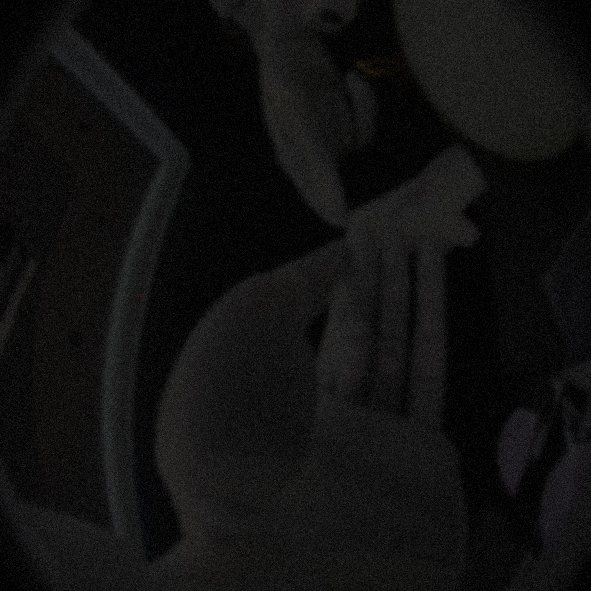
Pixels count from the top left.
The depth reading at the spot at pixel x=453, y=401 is 39.4 cm.
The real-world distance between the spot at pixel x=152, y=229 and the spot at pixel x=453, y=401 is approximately 176.1 cm.
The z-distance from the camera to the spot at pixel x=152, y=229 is 108.1 cm.
